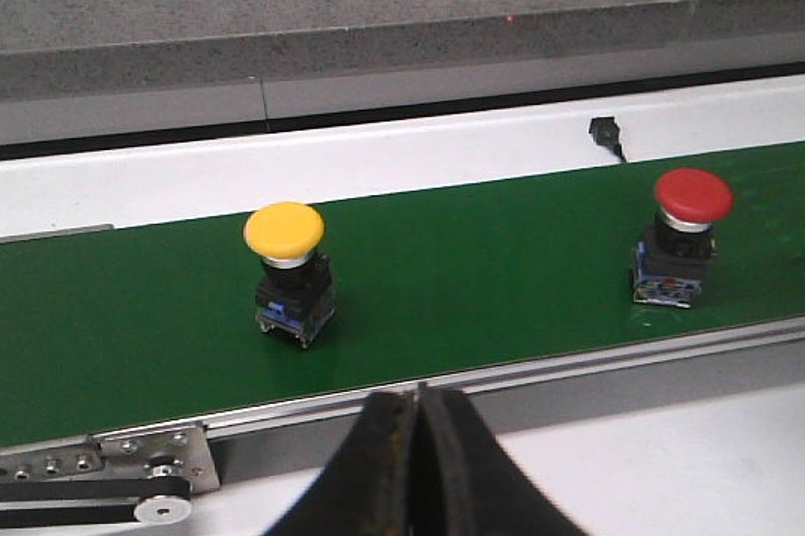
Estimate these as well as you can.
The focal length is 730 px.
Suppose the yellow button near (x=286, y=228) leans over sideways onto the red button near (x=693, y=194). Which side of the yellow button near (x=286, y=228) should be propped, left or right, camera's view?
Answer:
right
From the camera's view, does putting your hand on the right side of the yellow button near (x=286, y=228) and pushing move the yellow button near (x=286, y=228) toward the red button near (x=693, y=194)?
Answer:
no
